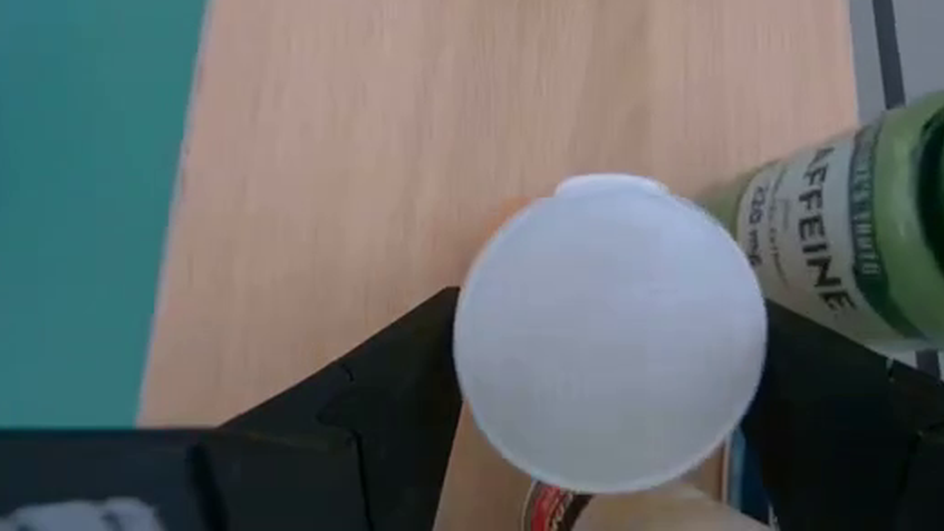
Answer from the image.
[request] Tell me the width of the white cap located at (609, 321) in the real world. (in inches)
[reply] 1.7 in
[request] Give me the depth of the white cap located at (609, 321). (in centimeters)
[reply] 8.1 cm
